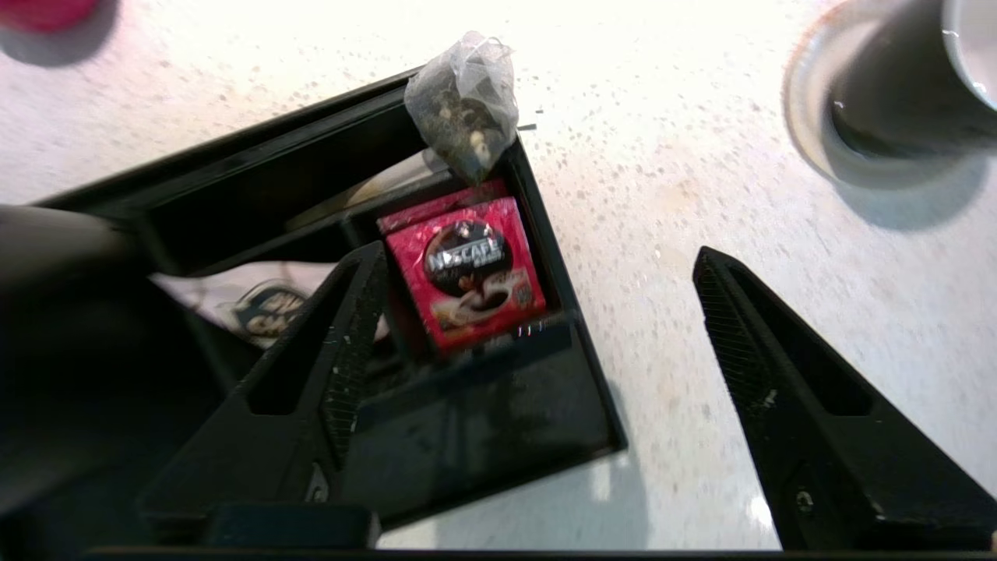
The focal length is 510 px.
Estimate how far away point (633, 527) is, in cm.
29.4
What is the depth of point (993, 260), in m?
0.299
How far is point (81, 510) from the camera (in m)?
0.283
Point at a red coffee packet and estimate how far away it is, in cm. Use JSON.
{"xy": [462, 252], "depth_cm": 24.2}
